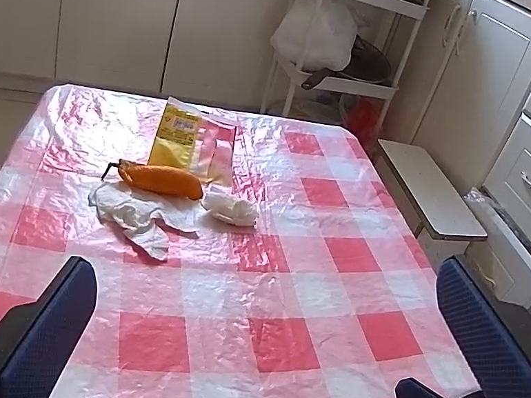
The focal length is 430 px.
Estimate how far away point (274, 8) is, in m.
1.305
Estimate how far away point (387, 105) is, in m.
1.346
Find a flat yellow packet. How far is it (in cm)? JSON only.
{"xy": [179, 134], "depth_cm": 54.0}
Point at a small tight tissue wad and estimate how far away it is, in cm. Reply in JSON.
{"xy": [229, 209], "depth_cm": 45.8}
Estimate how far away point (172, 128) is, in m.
0.542
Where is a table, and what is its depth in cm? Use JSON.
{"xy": [198, 314], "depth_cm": 34.4}
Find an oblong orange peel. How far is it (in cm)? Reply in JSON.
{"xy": [161, 179], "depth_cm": 46.1}
